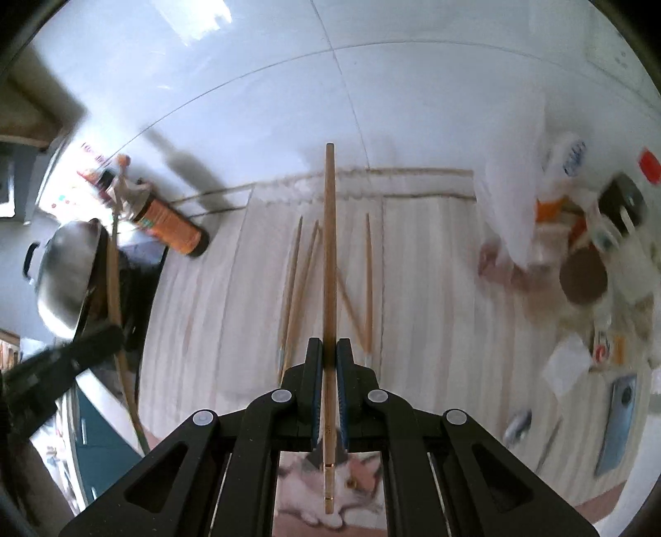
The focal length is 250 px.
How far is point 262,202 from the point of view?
40.1 centimetres

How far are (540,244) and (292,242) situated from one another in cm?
32.0

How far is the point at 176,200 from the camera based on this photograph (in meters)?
0.435

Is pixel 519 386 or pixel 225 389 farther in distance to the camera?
pixel 225 389

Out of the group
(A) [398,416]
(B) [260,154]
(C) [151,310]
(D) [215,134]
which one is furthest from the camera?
(C) [151,310]

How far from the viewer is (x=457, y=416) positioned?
6.4cm

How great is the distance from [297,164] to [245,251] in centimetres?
15.8

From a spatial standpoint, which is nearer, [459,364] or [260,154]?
[459,364]

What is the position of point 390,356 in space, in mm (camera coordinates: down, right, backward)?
(87, 66, -284)

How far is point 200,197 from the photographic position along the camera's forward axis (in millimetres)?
409

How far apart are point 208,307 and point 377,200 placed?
1.009 feet

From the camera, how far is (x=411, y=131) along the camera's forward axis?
239 mm

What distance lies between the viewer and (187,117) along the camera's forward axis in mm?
230

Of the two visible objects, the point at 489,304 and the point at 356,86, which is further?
the point at 489,304

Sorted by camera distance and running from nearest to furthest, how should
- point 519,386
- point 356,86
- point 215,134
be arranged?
point 356,86 < point 519,386 < point 215,134

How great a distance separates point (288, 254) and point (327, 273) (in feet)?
0.826

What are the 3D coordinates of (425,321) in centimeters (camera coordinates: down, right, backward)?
(4.7, 10.8, -28.6)

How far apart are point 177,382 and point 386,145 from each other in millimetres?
473

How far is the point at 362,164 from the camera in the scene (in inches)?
12.14

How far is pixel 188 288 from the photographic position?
39.9 centimetres

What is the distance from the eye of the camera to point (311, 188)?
0.358m

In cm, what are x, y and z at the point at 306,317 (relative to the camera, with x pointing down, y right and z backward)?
(4.6, -3.4, -32.5)

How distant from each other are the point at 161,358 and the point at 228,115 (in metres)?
0.407
